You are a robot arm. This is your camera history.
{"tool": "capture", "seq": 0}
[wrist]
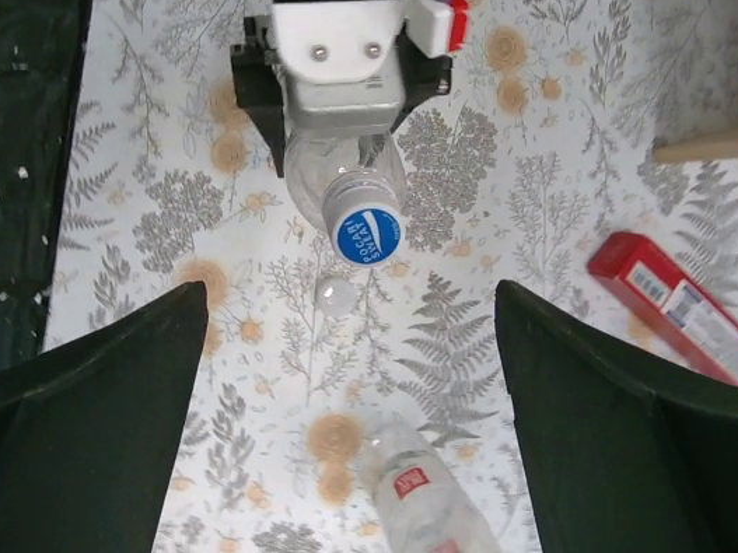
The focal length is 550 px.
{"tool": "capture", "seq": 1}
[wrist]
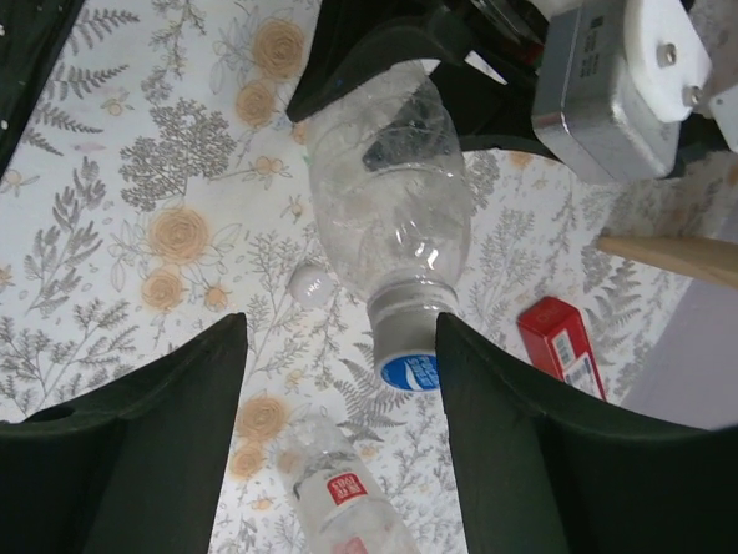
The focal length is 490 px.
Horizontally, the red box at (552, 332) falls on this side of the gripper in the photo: right
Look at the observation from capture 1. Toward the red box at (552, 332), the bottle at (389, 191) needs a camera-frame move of 18.6 cm right, 9.5 cm down and 29.4 cm forward.
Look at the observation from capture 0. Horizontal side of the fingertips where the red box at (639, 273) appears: right
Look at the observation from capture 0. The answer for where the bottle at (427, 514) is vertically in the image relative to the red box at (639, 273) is down.
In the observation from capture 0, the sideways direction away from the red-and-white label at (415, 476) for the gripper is left.
